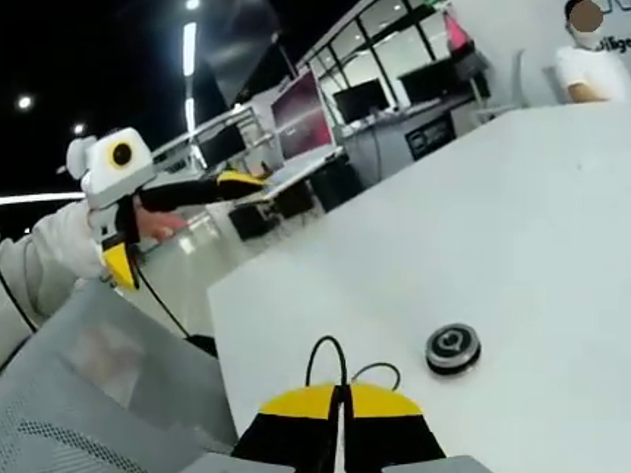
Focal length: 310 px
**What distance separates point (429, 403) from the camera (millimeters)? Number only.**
188

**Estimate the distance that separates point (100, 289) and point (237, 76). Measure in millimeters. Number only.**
742

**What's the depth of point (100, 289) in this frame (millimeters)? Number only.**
308

